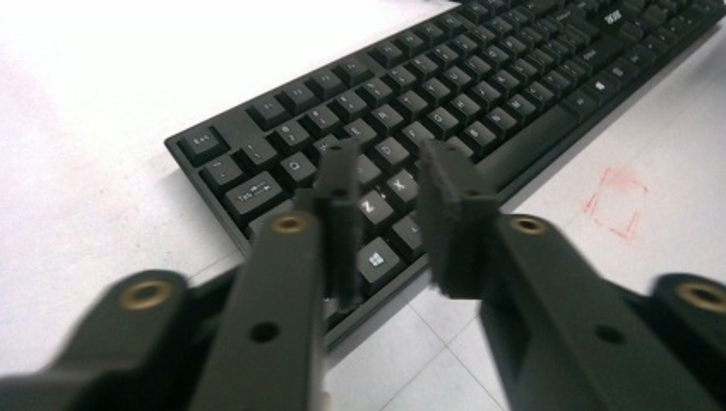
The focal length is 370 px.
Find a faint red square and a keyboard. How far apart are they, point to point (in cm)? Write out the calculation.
Faint red square: at (613, 208), depth ≈ 20.3 cm
Keyboard: at (500, 77), depth ≈ 22.2 cm
Gap across the image ≈ 9.6 cm
Depth gap = 22.2 - 20.3 = 1.9 cm
Straight-line distance = sqrt(gap across the image^2 + depth gap^2) = sqrt(9.6^2 + 1.9^2) = 9.8 cm
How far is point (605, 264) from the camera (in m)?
0.18
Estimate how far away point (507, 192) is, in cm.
18.4
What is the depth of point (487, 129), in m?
0.20
